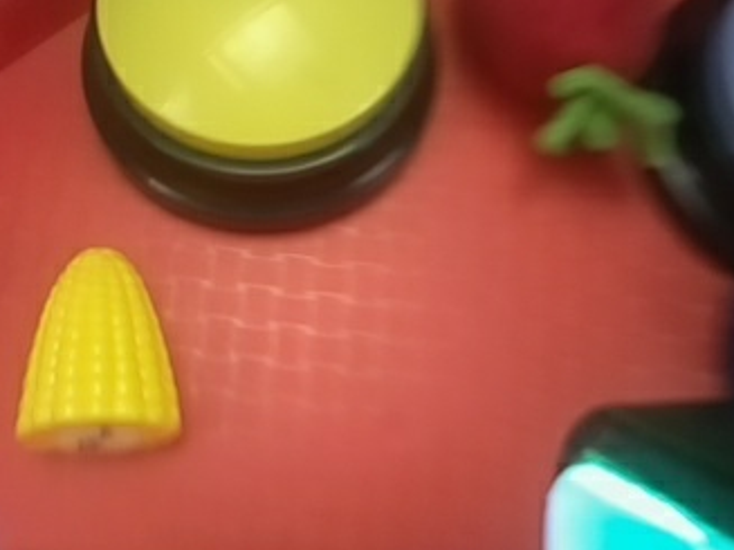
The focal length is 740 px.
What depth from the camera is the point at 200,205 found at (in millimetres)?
167

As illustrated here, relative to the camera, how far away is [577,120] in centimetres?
16.4

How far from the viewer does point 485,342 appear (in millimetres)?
178

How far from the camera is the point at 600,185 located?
191mm

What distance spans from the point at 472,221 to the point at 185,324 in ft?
0.242

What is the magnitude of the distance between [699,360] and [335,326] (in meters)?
0.088

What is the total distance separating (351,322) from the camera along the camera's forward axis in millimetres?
175

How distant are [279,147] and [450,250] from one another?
2.09 inches

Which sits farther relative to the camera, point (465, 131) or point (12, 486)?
point (465, 131)

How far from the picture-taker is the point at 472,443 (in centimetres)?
17.2

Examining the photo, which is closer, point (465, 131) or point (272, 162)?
point (272, 162)

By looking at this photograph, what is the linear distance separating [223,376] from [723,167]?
0.404 ft

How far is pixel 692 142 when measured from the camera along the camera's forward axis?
0.578 feet

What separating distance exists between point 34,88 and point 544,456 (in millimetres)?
153

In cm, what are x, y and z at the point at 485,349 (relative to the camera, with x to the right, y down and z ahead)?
(2.8, 1.7, 17.8)

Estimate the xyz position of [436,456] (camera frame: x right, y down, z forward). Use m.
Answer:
(0.016, 0.041, 0.170)

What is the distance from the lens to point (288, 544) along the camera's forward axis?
0.530ft

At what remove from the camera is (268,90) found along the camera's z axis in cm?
15.0

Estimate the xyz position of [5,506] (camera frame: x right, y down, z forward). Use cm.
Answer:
(-7.9, 5.1, 15.5)

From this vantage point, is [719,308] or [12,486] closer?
[12,486]

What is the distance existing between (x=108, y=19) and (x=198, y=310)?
0.068 metres
